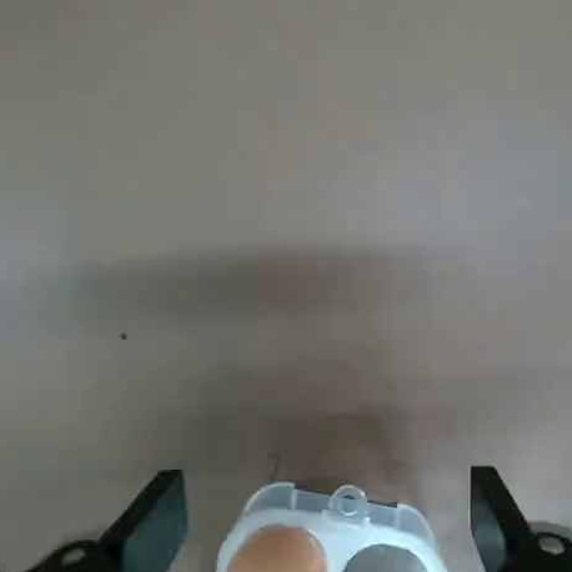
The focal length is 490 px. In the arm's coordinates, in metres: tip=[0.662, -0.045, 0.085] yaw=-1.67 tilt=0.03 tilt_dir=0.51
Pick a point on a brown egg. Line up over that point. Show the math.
Brown egg: pixel (280, 562)
Going straight down, the gripper lands at: (344, 401)
Error right in the picture ≈ -0.024 m
Error up in the picture ≈ -0.053 m
Picture right, in the arm's axes = (cos(yaw), sin(yaw)) = (cos(-1.67), sin(-1.67)) = (-0.099, -0.995)
Picture up, in the arm's axes = (-sin(yaw), cos(yaw)) = (0.995, -0.099)
Move = error right × picture right + error up × picture up = -0.024 × (-0.099, -0.995) + (-0.053) × (0.995, -0.099) = (-0.050, 0.029) m
Target = tip + move = (0.662, -0.045) + (-0.050, 0.029) = (0.612, -0.016) m
Distance to move = √((-0.050)² + 0.029²) = 0.058 m
Lined up to begin with (within 0.02 m)? 0.058 ≥ 0.02, so no
